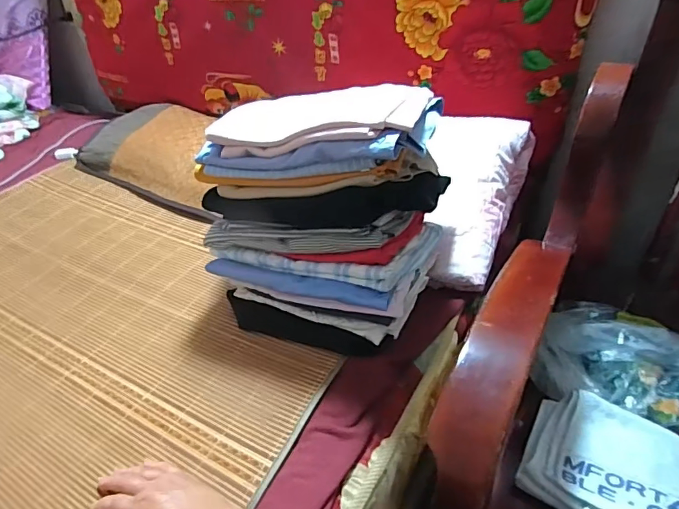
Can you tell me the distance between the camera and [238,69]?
3.657 ft

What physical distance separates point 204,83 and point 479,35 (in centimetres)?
66.6

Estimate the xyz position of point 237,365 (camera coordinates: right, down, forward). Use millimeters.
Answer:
(-150, 161, 654)

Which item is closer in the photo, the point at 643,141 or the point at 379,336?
the point at 379,336

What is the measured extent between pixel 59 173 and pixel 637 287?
1.29 m

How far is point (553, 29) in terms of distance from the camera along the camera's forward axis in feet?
2.65

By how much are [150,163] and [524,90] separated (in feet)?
2.62

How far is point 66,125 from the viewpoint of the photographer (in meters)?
1.40

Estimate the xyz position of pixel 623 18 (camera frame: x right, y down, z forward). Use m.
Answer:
(0.445, -0.374, 0.817)

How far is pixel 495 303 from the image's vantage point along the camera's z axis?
0.60 m

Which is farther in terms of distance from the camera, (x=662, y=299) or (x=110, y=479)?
(x=662, y=299)

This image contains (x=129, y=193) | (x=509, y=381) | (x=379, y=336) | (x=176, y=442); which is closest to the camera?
(x=509, y=381)

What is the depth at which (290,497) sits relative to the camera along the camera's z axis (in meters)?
0.50

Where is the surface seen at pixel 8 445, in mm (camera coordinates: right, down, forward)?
(-432, 248, 556)

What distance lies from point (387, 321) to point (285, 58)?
69.1cm

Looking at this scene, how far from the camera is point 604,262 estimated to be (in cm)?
89.7

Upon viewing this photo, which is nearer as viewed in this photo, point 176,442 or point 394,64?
point 176,442

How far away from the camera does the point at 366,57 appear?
951 millimetres

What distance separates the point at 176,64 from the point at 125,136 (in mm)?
227

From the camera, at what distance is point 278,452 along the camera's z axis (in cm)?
53.8

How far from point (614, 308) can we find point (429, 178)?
449 mm

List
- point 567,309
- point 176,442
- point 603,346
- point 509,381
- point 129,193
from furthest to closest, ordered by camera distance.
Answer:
point 129,193
point 567,309
point 603,346
point 176,442
point 509,381

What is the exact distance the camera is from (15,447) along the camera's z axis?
555mm
